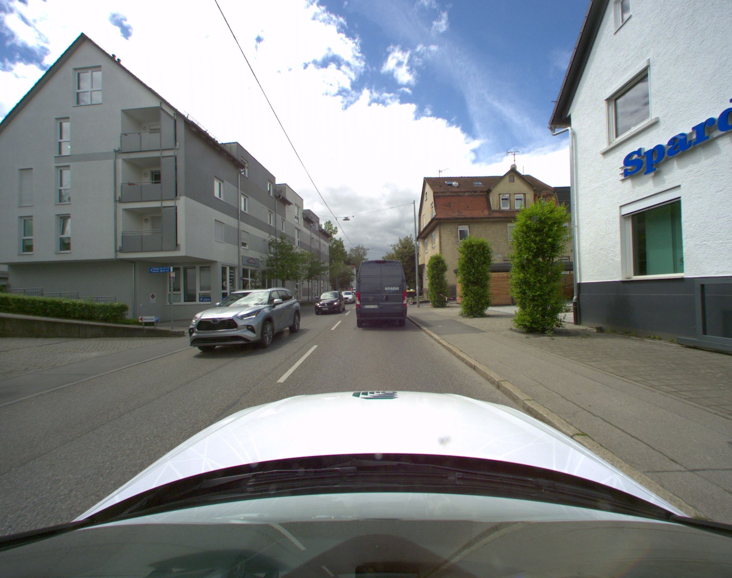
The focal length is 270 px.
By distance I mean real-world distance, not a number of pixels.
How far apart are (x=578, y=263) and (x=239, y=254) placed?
20344 mm

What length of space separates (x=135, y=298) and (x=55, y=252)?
5147 mm

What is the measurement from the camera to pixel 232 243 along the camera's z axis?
19.9 metres

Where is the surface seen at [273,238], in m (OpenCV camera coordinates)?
(-9.44, -4.64, 26.43)

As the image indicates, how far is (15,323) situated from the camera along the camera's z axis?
10.9 m

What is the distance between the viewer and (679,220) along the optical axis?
5.83m

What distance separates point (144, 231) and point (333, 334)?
1581cm

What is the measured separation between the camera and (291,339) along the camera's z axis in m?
8.98

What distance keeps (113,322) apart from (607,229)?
19.6 metres

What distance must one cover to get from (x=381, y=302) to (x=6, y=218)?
78.3 feet

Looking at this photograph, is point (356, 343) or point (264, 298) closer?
point (356, 343)

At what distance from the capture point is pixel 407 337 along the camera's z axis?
9038 mm

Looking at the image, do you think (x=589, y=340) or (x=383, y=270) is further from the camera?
(x=383, y=270)

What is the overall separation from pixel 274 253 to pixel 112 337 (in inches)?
542

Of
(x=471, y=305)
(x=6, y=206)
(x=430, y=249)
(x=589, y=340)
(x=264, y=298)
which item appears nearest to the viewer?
(x=589, y=340)

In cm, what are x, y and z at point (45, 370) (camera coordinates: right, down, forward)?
(-719, 181, 606)

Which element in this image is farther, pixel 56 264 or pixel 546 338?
pixel 56 264

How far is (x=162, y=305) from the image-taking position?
18461 millimetres

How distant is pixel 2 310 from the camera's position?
13369 millimetres

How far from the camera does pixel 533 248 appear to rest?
7557 millimetres

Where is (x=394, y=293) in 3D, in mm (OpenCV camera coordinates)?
(892, 241, 10563)

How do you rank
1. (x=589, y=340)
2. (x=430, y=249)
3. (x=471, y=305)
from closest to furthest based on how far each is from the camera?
(x=589, y=340) → (x=471, y=305) → (x=430, y=249)

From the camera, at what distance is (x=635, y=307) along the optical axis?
690 cm
